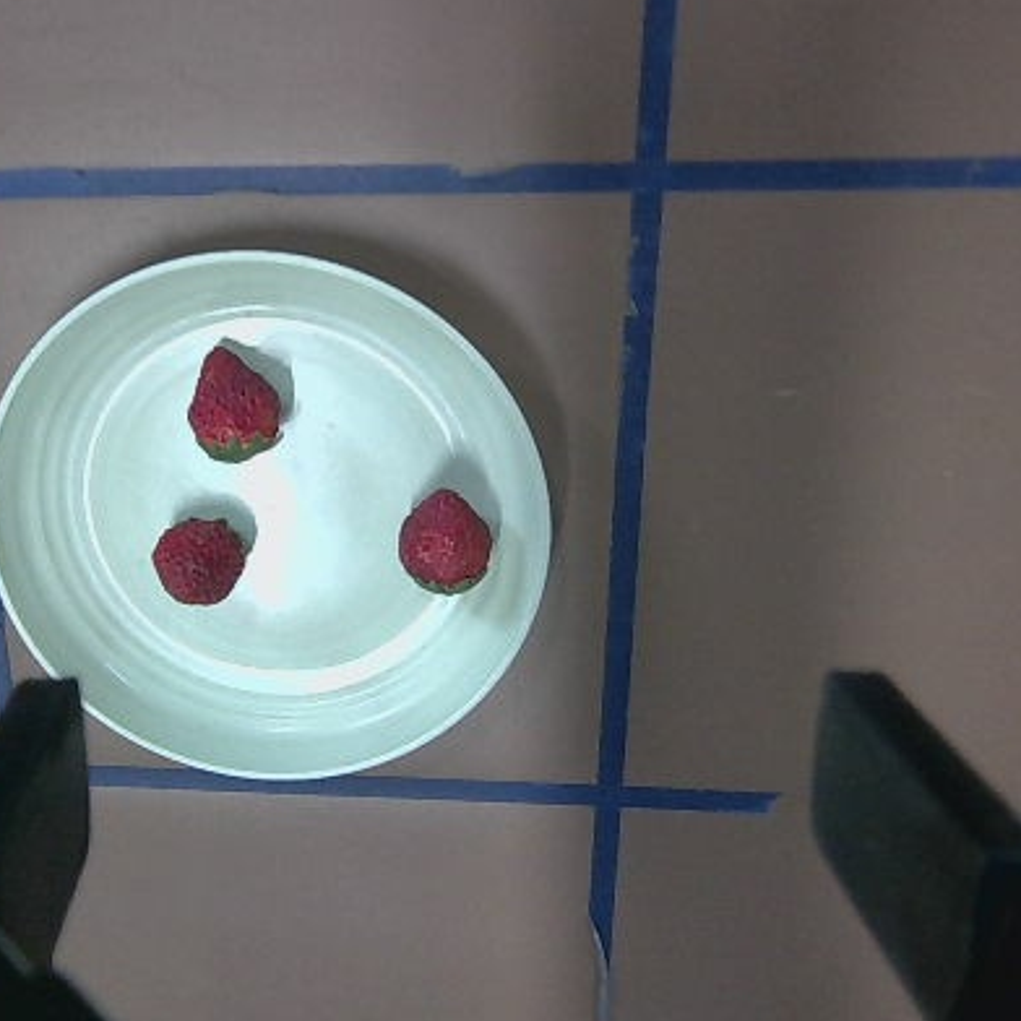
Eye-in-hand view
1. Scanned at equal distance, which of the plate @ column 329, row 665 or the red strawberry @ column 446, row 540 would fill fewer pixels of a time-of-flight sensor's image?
the red strawberry
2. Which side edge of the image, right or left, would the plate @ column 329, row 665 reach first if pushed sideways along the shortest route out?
left
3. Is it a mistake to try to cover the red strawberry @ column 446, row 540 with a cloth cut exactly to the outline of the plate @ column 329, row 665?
no
